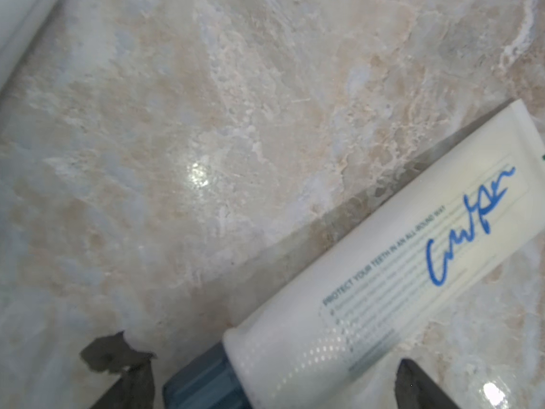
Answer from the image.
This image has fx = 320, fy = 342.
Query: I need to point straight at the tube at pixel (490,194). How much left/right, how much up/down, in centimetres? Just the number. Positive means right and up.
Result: 8.1, 3.0
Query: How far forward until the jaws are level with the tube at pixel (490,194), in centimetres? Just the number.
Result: 4.6
